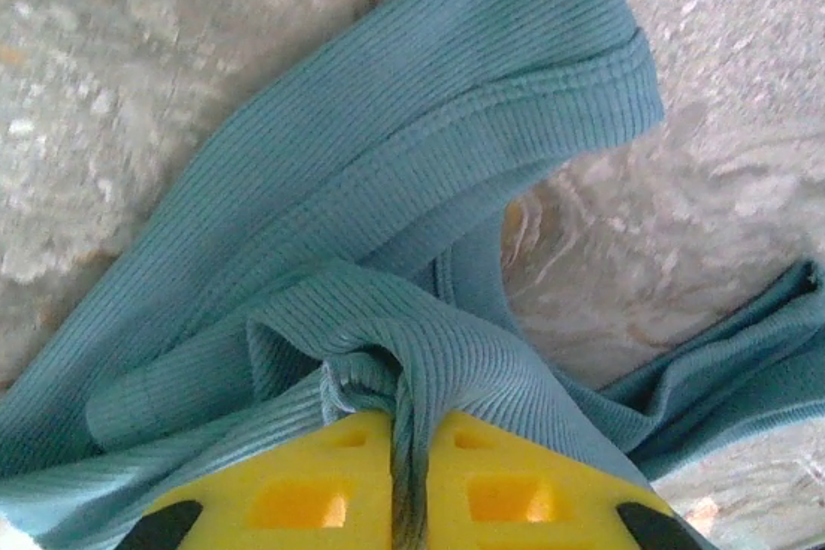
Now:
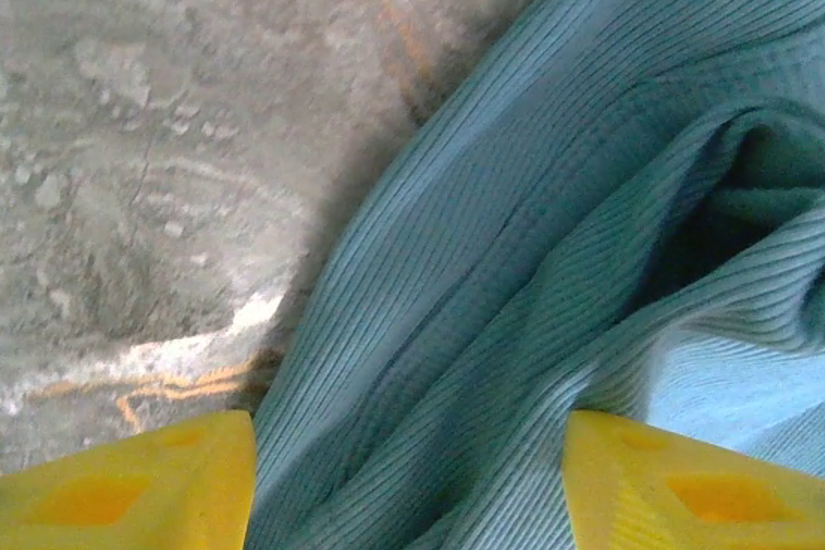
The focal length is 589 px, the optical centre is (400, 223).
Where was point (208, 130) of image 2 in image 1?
[221, 65]
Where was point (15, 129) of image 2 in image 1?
[80, 54]
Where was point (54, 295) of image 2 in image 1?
[100, 182]
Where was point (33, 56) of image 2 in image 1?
[97, 1]
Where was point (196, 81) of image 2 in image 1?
[213, 27]
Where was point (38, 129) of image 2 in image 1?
[96, 55]
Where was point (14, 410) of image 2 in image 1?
[65, 268]
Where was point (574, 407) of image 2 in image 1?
moved
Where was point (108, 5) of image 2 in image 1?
out of view
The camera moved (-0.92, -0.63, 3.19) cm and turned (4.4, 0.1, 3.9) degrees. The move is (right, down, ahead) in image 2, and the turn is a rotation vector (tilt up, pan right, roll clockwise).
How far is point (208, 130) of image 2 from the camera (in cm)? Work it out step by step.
In image 1: (221, 65)
Lens distortion: small
Without the rotation = (221, 65) rotated by (-4.4, -0.1, -3.9) degrees = (214, 125)
Shift in x = 214 - 208 = 6 px, too small to triangulate
Depth by eye: about 8.9 cm
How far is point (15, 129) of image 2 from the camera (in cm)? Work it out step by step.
In image 1: (80, 54)
Lens distortion: small
Without the rotation = (80, 54) rotated by (-4.4, -0.1, -3.9) degrees = (75, 123)
Shift in x = 75 - 15 = 60 px
Pixels from centre = 75 - 400 = -325 px
Depth = (focal length * move right - pixels from centre * move ahead) / shift = (589 * (-0.92) - (-325) * 3.19) / 60 = (-541.88 - (-1036.75)) / 60 = 494.87 / 60 = 8.2 cm
